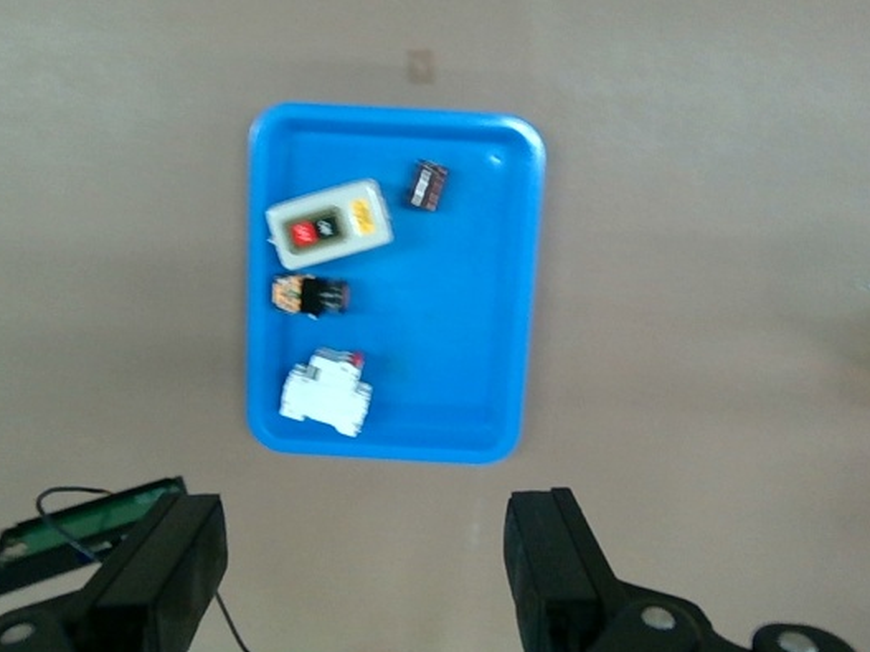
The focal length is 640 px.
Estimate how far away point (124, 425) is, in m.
0.66
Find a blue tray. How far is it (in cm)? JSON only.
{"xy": [439, 311], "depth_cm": 62.5}
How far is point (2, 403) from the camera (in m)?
0.65
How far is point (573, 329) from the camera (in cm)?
62.6
